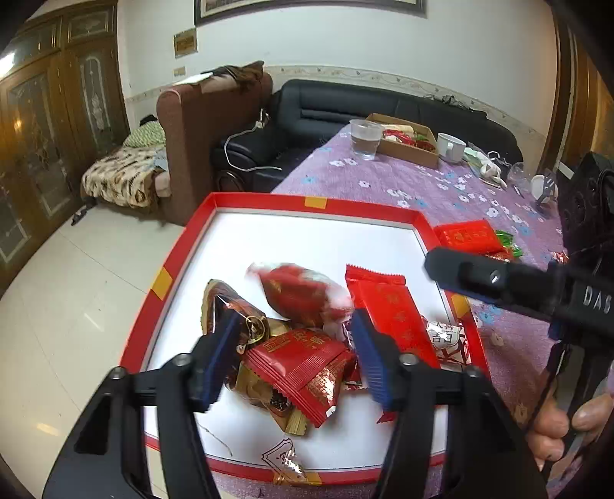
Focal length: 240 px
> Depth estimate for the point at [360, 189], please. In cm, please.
35.1 cm.
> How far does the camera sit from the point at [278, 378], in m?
0.100 m.
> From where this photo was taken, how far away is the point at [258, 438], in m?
0.115 m.
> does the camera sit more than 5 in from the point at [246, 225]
Yes.
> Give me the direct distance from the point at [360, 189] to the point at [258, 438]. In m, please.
0.344 m.
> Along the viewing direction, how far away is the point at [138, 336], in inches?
5.4 in.
